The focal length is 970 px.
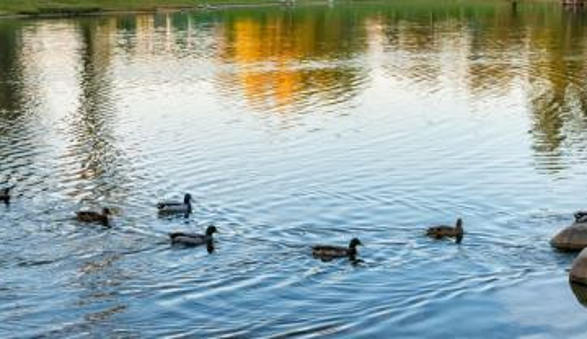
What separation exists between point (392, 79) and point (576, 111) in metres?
10.7

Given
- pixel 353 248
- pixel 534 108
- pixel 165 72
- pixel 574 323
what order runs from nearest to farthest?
pixel 574 323
pixel 353 248
pixel 534 108
pixel 165 72

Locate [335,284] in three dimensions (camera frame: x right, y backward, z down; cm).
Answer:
(67, -1587, 185)

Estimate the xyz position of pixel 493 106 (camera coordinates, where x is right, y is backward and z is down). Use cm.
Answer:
(694, -3383, -219)

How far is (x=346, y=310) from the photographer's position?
48.4ft

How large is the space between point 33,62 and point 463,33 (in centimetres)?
3249

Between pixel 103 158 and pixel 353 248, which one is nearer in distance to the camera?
pixel 353 248

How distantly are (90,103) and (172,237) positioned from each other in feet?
61.3

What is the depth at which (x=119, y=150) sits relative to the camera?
87.8 feet

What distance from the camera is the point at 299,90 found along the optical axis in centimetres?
3849

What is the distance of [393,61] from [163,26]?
3335cm

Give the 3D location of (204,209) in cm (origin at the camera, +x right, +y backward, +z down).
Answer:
(-187, -2044, 83)

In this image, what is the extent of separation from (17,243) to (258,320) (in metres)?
5.95

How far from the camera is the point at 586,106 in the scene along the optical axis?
3391cm

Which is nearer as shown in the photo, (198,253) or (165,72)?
(198,253)

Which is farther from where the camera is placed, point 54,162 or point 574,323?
point 54,162

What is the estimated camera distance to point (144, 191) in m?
22.0

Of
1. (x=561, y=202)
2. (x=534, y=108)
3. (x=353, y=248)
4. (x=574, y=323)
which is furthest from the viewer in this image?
(x=534, y=108)

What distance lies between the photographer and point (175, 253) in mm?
17473

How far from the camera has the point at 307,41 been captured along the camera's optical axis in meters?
62.6

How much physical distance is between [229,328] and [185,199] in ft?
20.4

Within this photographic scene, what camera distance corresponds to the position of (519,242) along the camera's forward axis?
18149 mm

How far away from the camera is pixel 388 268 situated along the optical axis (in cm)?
1667
